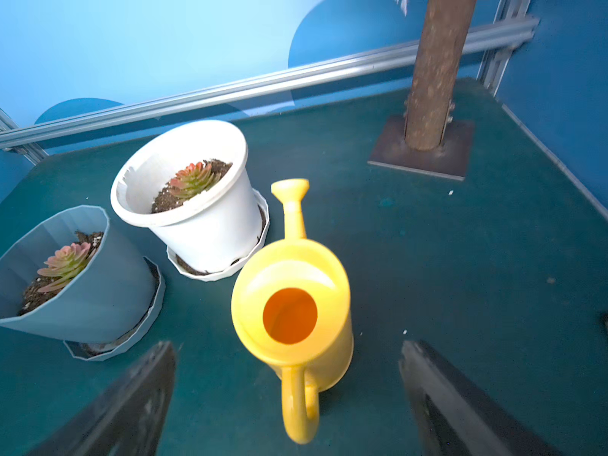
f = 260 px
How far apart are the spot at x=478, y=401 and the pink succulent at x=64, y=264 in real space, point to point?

39.4cm

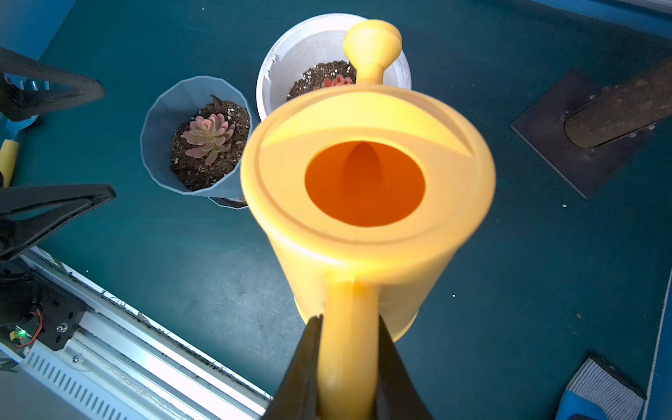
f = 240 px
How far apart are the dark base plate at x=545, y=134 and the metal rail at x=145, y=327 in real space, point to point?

69.8cm

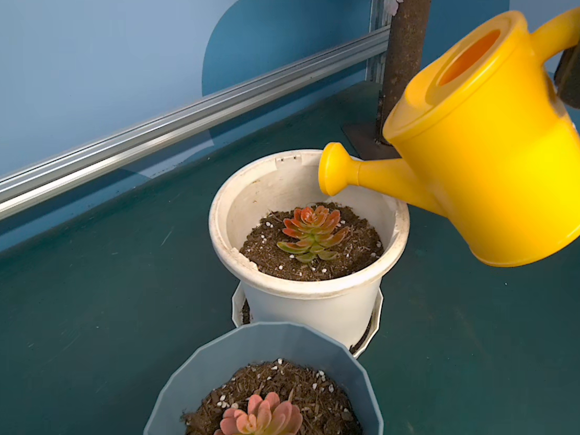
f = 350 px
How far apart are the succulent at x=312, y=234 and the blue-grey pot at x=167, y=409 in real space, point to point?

16.7cm

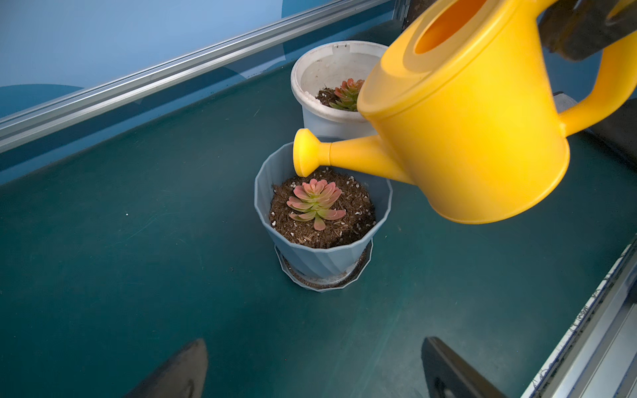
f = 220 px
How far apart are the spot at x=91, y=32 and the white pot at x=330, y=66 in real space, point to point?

39.0cm

